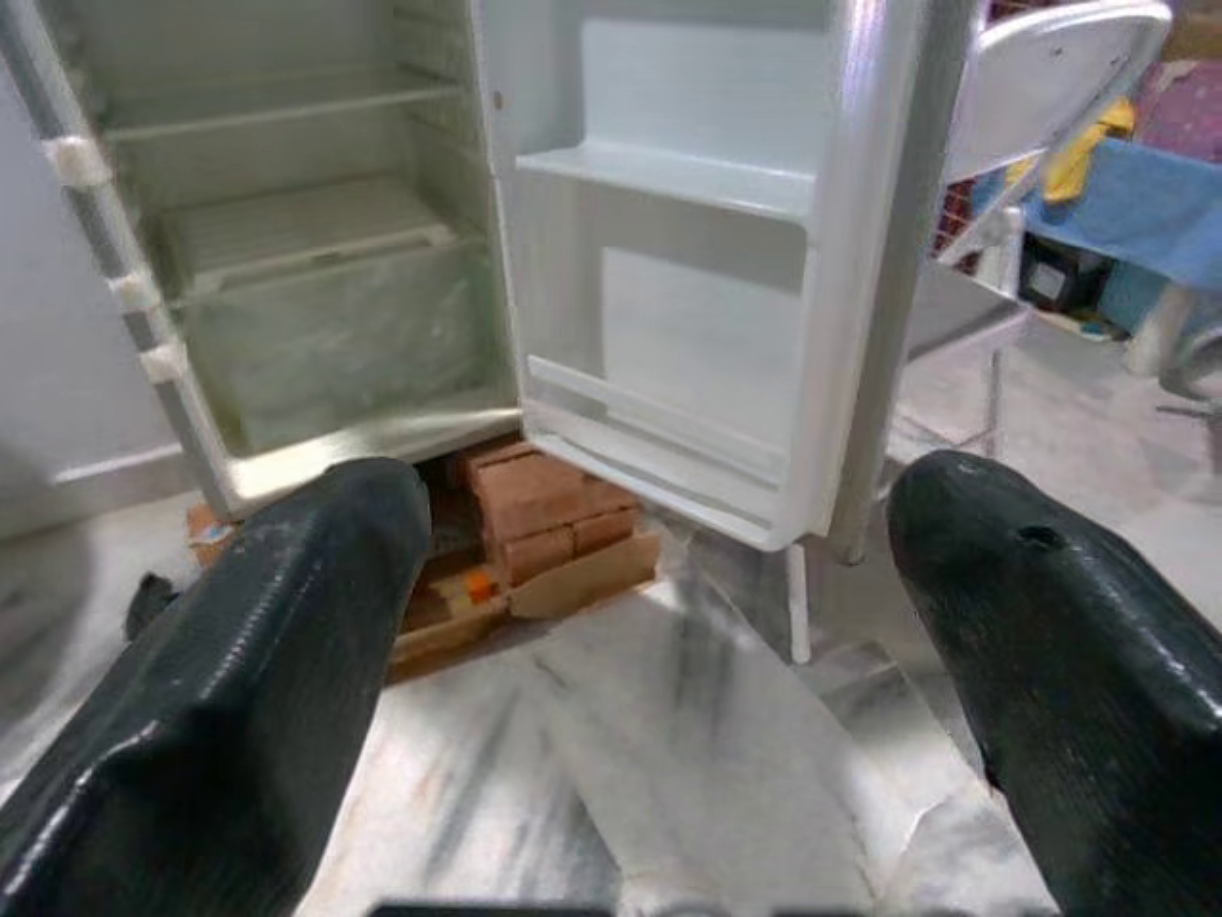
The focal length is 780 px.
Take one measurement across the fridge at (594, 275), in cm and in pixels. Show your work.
Actual span ≈ 74.4 cm
Edge pixels: (105, 275), (917, 275)
Span in pixels = 917 - 105 = 812 px
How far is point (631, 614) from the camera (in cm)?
109.7
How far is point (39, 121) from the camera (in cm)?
65.7
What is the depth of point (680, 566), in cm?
117.1
